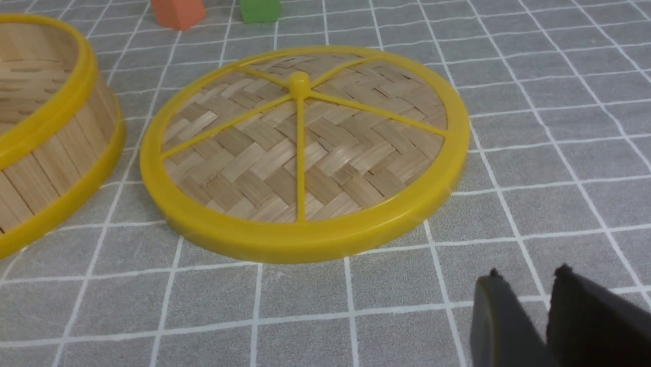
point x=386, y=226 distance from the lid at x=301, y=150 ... 7.9 centimetres
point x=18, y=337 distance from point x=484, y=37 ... 41.7 centimetres
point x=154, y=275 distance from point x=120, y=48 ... 29.8 centimetres
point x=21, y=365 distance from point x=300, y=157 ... 18.5 centimetres
